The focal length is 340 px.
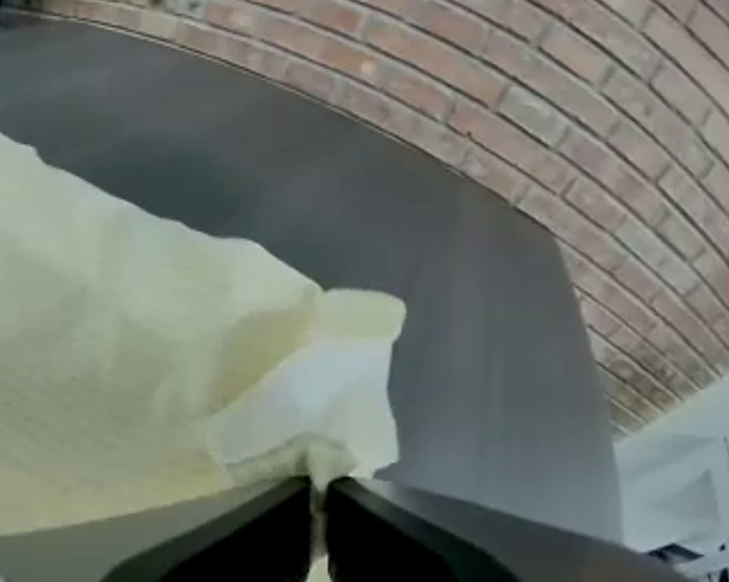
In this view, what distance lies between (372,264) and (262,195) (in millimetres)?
120

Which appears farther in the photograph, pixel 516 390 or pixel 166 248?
pixel 516 390

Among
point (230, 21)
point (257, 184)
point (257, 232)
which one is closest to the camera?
point (257, 232)

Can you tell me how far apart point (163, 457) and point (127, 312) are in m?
0.078

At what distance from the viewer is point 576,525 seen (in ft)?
0.669

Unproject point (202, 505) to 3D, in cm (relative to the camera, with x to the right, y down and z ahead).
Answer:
(-4.2, 5.8, 7.8)

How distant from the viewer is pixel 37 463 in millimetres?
104

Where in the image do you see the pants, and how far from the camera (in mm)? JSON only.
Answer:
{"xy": [10, 349], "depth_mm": 123}

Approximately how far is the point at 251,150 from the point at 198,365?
0.288 metres

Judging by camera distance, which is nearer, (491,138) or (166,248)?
(166,248)

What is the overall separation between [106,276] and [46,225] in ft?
0.216

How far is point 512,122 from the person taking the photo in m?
0.523

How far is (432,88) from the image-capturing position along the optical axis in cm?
52.4

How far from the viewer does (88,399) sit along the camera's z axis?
5.05 inches

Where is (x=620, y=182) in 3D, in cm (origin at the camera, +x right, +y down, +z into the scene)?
(43.7, -18.6, 52.1)

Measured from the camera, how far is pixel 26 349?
0.126 metres

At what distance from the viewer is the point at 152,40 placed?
551 millimetres

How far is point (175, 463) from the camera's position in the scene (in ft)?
0.419
